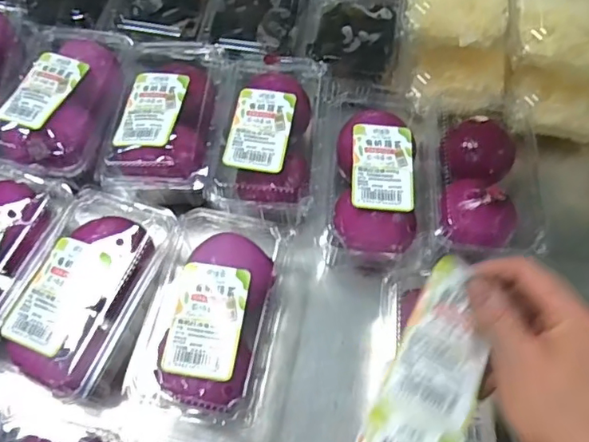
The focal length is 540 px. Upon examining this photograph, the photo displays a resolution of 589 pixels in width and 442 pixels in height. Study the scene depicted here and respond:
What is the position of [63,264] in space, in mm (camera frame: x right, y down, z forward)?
(-190, 36, 445)

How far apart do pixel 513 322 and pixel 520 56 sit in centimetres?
33.2

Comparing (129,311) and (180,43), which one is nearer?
(129,311)

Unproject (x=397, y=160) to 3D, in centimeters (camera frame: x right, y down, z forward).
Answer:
(9.5, -5.6, 49.8)

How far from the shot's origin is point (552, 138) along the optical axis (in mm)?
594

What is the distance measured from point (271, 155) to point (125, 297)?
180mm

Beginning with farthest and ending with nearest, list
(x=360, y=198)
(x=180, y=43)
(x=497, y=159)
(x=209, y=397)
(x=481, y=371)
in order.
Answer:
(x=180, y=43), (x=497, y=159), (x=360, y=198), (x=209, y=397), (x=481, y=371)

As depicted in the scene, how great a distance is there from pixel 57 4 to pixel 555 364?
23.89 inches

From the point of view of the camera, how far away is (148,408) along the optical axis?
1.566 ft

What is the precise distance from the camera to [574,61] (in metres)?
0.523

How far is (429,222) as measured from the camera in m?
0.495

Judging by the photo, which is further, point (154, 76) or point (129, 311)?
point (154, 76)

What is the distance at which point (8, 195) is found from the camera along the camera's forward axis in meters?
0.474

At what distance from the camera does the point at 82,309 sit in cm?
43.0

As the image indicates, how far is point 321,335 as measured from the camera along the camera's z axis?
50.1cm

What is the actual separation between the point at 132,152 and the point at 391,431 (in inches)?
13.27

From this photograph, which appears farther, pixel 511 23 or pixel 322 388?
pixel 511 23

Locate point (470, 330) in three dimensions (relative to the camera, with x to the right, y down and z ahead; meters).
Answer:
(0.105, 0.065, 0.322)

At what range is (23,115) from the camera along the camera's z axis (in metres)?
0.509

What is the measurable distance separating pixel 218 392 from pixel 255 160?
0.208m

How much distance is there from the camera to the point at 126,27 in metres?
0.602

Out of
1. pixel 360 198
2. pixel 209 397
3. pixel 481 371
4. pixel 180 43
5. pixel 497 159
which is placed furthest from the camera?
pixel 180 43

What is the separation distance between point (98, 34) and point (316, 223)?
324 mm
